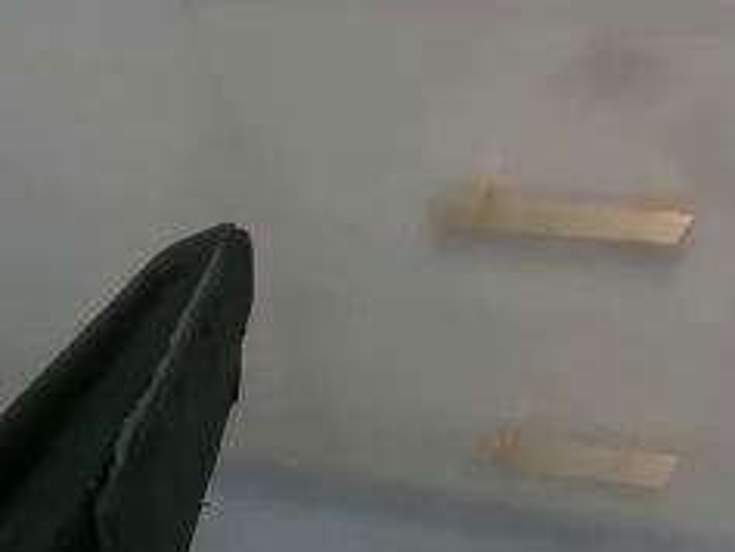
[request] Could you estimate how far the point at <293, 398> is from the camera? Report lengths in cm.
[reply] About 81.7 cm
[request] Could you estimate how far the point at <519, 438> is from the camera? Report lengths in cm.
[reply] About 75.0 cm
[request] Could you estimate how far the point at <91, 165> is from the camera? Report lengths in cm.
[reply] About 70.2 cm
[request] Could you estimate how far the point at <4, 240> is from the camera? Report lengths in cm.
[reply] About 79.7 cm
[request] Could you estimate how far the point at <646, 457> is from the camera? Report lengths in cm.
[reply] About 71.3 cm
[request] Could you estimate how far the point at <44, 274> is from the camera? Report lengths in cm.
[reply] About 80.8 cm
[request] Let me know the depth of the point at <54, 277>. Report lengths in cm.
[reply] About 80.8 cm
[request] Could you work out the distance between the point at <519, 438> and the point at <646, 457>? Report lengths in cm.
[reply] About 9.6 cm
